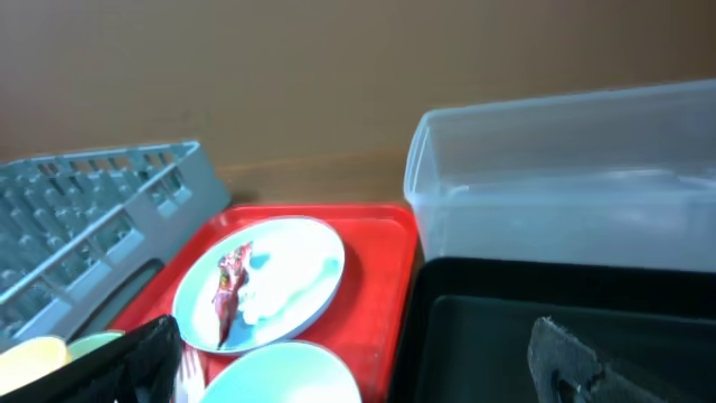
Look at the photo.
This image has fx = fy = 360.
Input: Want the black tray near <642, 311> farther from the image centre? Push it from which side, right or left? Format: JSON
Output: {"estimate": "left"}
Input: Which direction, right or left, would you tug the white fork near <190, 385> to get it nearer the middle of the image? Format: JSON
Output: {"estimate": "right"}
